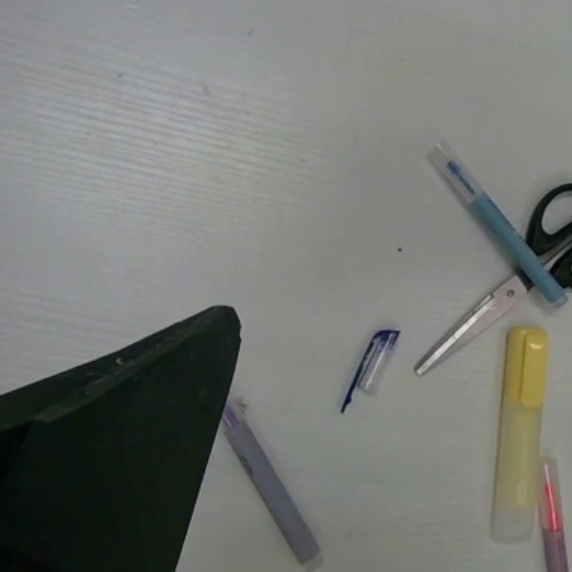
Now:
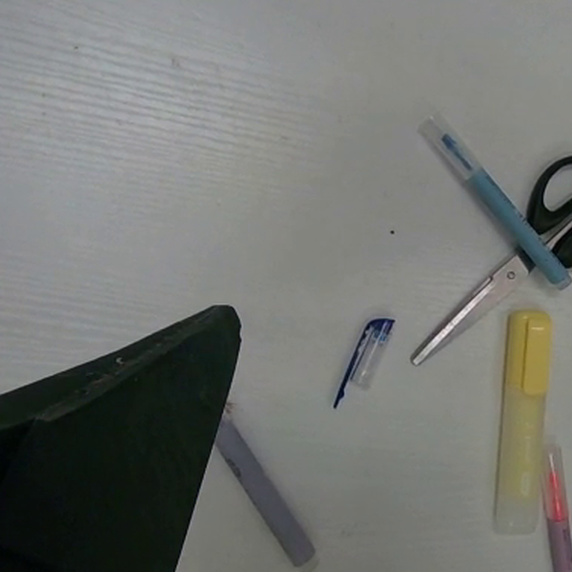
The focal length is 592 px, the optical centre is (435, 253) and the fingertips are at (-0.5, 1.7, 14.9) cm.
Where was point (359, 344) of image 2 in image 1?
[366, 353]
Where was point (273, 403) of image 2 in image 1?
[284, 406]
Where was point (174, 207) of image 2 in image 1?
[200, 221]
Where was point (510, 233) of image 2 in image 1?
[510, 253]
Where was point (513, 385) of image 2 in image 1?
[512, 397]
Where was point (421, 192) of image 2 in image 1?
[428, 213]
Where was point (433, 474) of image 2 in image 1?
[434, 480]
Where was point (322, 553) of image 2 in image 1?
[326, 551]
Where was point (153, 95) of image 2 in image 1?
[185, 119]
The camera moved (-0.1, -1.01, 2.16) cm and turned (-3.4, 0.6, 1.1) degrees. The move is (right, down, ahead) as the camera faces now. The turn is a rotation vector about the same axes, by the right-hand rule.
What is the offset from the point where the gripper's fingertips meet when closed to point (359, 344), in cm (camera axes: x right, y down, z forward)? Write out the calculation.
In image 1: (366, 353)
Lens distortion: small
Without the rotation = (366, 353) rotated by (3.4, -0.6, -1.1) degrees = (362, 319)
Disparity in y = 319 - 344 = -25 px
Pixels from centre = 319 - 253 = 66 px
Depth = (focal length · move down - pixels from centre · move ahead) / disparity = (592 · (-1.01) - 66 · 2.16) / (-25) = (-597.92 - 142.56) / (-25) = -740.48 / (-25) = 29.6 cm
Right of the camera = (x - centre x) · depth / focal length = (359 - 435) · 29.6 / 592 = -3.8 cm
Down from the camera = (y - centre y) · depth / focal length = (344 - 253) · 29.6 / 592 = 4.5 cm
From the fingertips = (right, down, depth) - fingertips = (-3.8, 4.5, 29.6) - (-0.5, 1.7, 14.9) = (-3.3, 2.8, 14.7) cm
Would closing now pinch that exact spot? no
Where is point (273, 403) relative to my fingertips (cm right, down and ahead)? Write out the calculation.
In image 1: (284, 406)
Lens distortion: small
Without the rotation = (284, 406) rotated by (3.4, -0.6, -1.1) degrees = (282, 372)
Disparity in y = 372 - 403 = -31 px
Pixels from centre = 372 - 253 = 119 px
Depth = (focal length · move down - pixels from centre · move ahead) / disparity = (592 · (-1.01) - 119 · 2.16) / (-31) = (-597.92 - 257.04) / (-31) = -854.96 / (-31) = 27.6 cm
Right of the camera = (x - centre x) · depth / focal length = (273 - 435) · 27.6 / 592 = -7.6 cm
Down from the camera = (y - centre y) · depth / focal length = (403 - 253) · 27.6 / 592 = 7.0 cm
From the fingertips = (right, down, depth) - fingertips = (-7.6, 7.0, 27.6) - (-0.5, 1.7, 14.9) = (-7.1, 5.3, 12.7) cm
Would closing now pinch that exact spot? no
